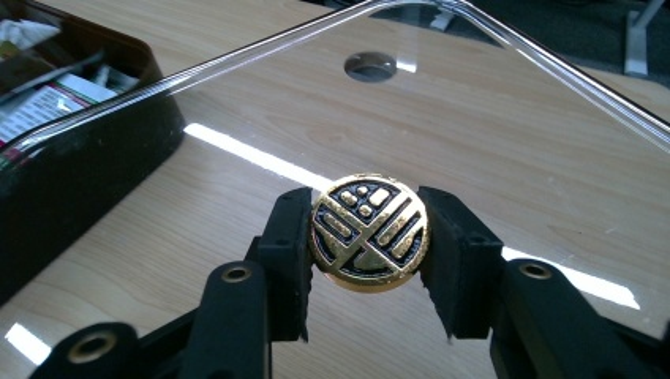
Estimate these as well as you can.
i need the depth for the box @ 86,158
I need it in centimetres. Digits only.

20.3

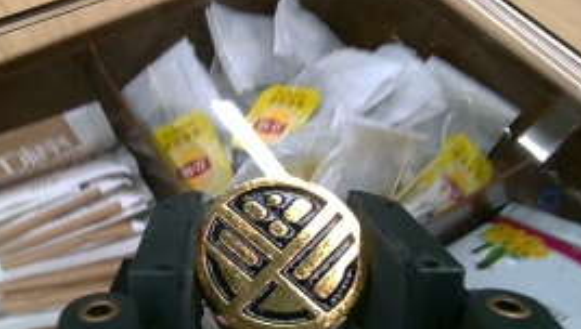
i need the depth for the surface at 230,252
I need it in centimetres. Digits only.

8.9

